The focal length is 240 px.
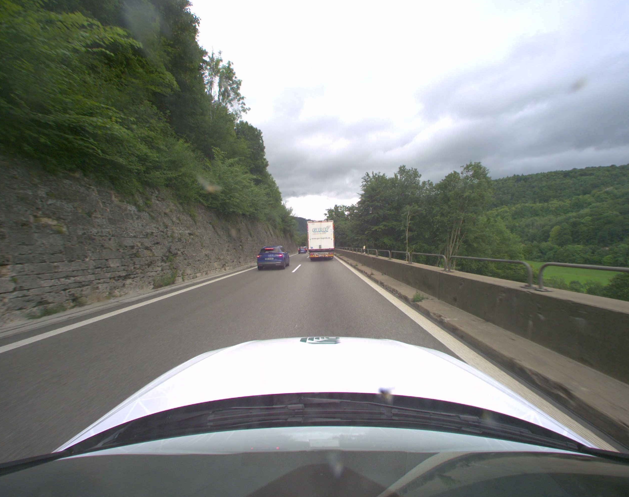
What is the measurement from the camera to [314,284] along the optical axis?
381 inches

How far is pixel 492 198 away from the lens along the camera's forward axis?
37676mm

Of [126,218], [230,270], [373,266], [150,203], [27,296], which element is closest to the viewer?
[27,296]

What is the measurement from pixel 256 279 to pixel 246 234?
41.7ft

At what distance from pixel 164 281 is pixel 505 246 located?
61030 mm

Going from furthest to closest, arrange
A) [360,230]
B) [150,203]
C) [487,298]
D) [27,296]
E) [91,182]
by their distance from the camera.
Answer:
1. [360,230]
2. [150,203]
3. [91,182]
4. [27,296]
5. [487,298]

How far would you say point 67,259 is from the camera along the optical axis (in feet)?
21.2

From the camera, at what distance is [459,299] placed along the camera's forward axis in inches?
203

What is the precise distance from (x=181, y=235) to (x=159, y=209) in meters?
1.60

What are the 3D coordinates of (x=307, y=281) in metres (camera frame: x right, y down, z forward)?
(-0.31, 1.41, 10.52)

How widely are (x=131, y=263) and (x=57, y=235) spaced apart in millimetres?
2342

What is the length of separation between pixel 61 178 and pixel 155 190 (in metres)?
4.27

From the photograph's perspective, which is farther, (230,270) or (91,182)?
(230,270)

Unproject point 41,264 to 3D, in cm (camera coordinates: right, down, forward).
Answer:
(-651, 37, 584)

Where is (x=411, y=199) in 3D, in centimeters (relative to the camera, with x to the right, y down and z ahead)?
(2091, -1041, 5151)

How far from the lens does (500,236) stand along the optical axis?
4969 centimetres

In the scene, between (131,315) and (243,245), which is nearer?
(131,315)

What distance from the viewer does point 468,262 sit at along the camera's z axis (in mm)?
46587

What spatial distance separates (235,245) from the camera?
19509mm

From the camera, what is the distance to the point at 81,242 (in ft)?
22.9

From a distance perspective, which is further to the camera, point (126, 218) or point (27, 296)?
point (126, 218)

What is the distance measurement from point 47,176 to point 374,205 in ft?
168

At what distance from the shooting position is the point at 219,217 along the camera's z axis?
17.6 m
